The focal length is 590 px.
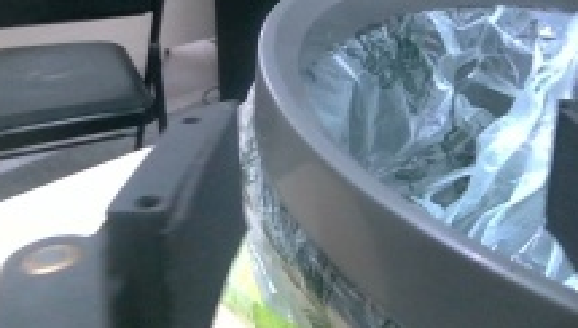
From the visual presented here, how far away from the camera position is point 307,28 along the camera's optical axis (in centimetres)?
19.9

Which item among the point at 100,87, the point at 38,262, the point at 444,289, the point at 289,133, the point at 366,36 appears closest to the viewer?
the point at 38,262

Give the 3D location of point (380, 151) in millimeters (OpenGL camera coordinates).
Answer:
(38, 5, -238)

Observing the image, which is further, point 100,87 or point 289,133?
point 100,87

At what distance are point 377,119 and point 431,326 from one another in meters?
0.145

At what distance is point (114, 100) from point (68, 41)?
0.466 metres

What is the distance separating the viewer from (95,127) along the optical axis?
123.1 cm

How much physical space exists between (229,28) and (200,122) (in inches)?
63.59

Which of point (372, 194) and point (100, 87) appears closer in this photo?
point (372, 194)

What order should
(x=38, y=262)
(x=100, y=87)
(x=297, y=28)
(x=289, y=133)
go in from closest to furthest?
(x=38, y=262)
(x=289, y=133)
(x=297, y=28)
(x=100, y=87)

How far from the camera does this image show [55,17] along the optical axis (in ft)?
3.556

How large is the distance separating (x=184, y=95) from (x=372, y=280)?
2.008 m

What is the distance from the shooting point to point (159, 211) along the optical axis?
74 millimetres

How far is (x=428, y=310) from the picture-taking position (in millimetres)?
95

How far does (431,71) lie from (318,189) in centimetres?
16.1

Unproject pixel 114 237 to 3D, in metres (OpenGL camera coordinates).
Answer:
(-0.021, -0.009, -0.075)

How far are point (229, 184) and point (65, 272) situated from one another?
3.5 cm

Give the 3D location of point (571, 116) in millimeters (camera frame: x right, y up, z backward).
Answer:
(45, 7, -89)

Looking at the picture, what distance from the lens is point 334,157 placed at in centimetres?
11.1

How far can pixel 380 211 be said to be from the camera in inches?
3.84

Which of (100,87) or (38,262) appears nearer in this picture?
(38,262)

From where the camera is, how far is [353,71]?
0.230 m

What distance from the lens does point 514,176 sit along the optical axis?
24.3cm
